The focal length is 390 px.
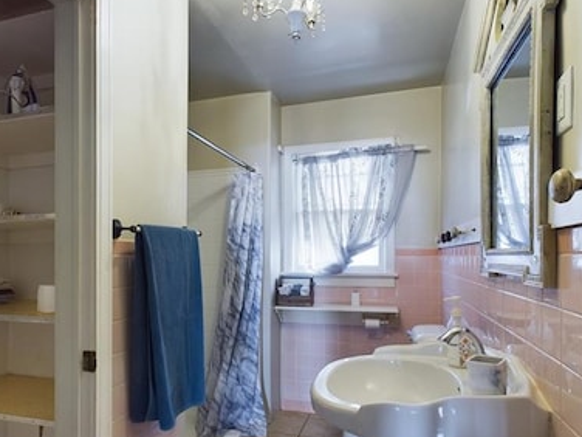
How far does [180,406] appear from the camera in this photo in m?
1.39

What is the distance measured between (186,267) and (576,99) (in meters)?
1.27

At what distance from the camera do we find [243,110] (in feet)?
9.69

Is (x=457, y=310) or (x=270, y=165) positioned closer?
(x=457, y=310)

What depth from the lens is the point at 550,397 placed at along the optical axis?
845 millimetres

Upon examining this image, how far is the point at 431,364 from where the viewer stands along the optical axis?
1.35 metres

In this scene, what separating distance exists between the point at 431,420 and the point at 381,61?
86.3 inches

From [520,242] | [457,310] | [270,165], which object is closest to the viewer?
[520,242]

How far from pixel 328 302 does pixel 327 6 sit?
1.91m

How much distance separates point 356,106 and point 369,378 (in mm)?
2224

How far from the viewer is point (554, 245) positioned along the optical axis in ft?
2.79

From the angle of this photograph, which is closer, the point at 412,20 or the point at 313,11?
the point at 313,11

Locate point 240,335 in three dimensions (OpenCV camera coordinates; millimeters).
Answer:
(-338, 770, 2454)

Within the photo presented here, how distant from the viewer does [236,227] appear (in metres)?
2.58

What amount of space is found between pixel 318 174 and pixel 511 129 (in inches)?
76.5

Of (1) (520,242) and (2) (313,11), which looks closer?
(1) (520,242)

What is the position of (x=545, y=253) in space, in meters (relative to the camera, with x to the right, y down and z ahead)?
(0.52, 0.08, 0.85)

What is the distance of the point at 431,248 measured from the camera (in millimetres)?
2894

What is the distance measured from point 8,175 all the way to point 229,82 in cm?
148

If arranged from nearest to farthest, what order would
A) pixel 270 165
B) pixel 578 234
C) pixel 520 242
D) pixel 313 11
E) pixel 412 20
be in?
1. pixel 578 234
2. pixel 520 242
3. pixel 313 11
4. pixel 412 20
5. pixel 270 165

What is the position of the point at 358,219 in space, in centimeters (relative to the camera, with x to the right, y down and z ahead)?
(48, 3, 296)

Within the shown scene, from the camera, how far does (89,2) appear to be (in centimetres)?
124

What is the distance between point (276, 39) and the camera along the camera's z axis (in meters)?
2.23
